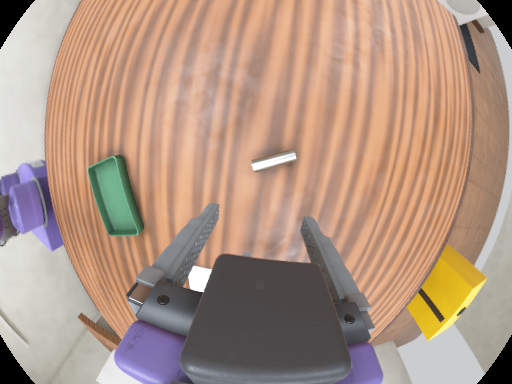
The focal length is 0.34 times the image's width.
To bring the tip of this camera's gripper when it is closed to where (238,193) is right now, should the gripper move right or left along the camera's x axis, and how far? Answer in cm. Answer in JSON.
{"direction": "left", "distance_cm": 2.7}

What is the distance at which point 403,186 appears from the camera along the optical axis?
0.209m

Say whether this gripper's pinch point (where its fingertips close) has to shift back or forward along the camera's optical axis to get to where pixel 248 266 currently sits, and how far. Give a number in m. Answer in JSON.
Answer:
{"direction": "back", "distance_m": 0.123}

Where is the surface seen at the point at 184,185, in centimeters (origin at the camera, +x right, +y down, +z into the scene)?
(-9.7, -0.9, 22.5)

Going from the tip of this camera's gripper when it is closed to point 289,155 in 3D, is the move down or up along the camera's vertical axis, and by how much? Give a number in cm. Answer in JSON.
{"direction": "up", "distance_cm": 6.6}

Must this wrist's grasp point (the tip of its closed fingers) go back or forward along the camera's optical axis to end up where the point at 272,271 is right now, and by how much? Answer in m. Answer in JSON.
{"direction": "back", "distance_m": 0.124}

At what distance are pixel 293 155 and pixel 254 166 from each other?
4.6 centimetres

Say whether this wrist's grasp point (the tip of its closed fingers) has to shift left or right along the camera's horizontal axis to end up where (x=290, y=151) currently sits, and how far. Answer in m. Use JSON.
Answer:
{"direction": "right", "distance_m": 0.034}

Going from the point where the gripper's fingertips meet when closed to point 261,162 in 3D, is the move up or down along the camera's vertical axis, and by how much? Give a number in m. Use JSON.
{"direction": "up", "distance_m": 0.058}

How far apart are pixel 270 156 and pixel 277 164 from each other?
1.2cm

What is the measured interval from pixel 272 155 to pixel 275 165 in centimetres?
1.2

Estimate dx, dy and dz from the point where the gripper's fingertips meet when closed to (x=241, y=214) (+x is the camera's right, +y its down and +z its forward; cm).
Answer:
(-2.4, 0.5, 6.6)

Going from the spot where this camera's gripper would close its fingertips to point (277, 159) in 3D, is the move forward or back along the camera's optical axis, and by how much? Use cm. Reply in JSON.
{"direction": "forward", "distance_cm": 2.7}

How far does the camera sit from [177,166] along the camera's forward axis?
218 mm

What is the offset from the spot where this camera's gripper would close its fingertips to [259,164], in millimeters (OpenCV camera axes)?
(-1, -56, 30)

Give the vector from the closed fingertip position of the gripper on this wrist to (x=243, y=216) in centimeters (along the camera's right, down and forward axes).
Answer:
(-2.1, 0.8, 6.7)

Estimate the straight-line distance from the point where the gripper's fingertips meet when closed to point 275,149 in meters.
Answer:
0.088

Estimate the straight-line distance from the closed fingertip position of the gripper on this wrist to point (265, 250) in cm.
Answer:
10.2

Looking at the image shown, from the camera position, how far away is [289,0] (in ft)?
0.457

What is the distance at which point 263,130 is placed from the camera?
20.1 centimetres
